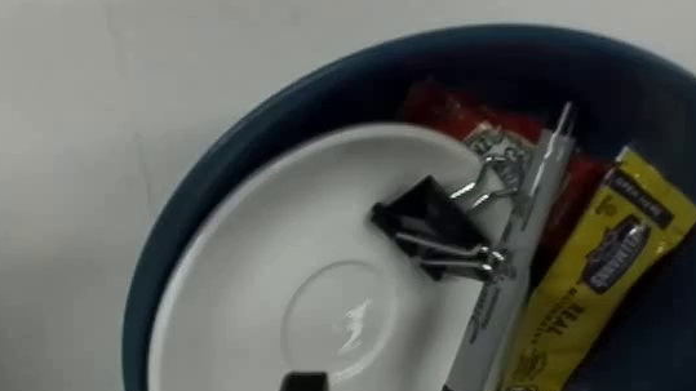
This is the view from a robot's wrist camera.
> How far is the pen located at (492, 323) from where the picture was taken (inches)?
10.7 inches
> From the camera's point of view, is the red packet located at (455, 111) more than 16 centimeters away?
Yes
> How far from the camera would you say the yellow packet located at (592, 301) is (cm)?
27.9 centimeters
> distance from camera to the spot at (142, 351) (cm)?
22.9 centimeters
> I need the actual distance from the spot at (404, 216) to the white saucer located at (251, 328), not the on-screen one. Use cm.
5.4 centimeters
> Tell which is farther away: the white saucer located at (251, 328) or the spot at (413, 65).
The white saucer located at (251, 328)
